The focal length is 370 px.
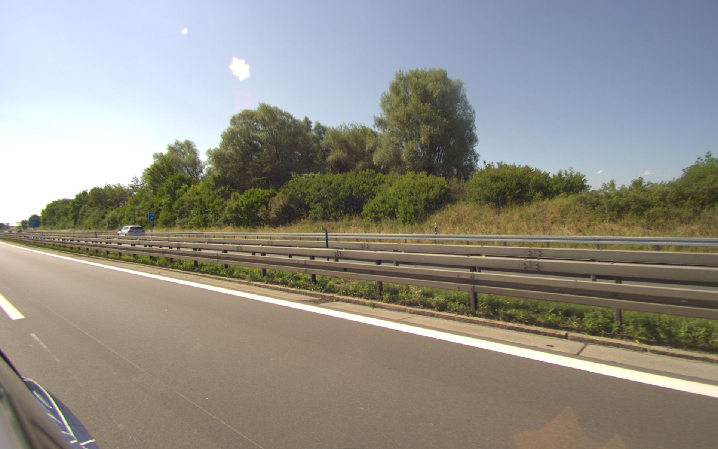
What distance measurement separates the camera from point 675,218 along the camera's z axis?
60.6 feet

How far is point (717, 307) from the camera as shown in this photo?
4055 mm

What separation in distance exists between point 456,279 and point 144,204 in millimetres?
82484

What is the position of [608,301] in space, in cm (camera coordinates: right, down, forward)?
(318, 95, 465)

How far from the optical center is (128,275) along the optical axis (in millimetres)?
11850

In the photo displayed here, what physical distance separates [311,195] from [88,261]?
2364 cm

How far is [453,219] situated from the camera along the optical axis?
26.8 m

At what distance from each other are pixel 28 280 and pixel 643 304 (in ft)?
47.7

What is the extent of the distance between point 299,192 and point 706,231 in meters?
33.4

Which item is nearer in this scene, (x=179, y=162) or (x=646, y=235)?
(x=646, y=235)

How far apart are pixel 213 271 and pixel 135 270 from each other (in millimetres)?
3684

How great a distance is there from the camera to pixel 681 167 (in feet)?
71.9

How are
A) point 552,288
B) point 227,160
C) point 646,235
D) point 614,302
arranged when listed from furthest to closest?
point 227,160, point 646,235, point 552,288, point 614,302

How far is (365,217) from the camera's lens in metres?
33.7

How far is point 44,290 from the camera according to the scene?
9.12 m

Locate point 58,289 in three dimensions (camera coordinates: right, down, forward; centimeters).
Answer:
(-731, 159, 924)

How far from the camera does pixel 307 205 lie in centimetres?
4040

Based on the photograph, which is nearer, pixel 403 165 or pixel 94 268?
pixel 94 268

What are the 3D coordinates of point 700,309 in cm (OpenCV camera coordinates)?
(388, 93, 416)

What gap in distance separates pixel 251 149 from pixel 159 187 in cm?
2823

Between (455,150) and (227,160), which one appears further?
(227,160)

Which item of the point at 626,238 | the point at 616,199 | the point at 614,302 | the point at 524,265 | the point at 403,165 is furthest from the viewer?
the point at 403,165

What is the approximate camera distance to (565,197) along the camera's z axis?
23.5 meters
